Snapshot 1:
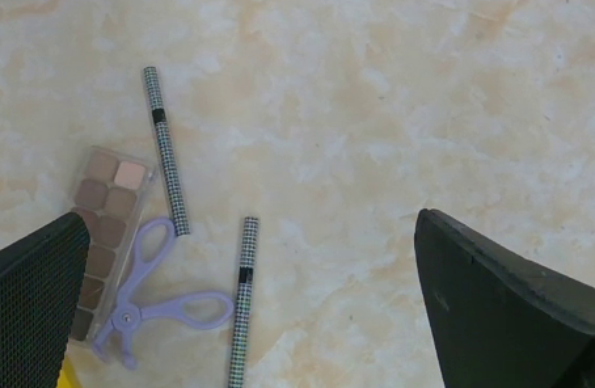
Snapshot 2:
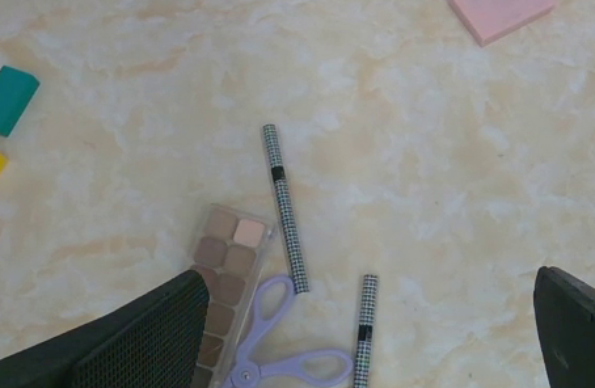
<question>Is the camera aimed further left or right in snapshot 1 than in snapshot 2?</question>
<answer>Right.</answer>
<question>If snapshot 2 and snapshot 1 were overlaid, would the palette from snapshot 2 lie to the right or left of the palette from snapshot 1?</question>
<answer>Right.</answer>
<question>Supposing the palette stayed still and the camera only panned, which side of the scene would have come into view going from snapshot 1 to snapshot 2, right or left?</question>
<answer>Left.</answer>
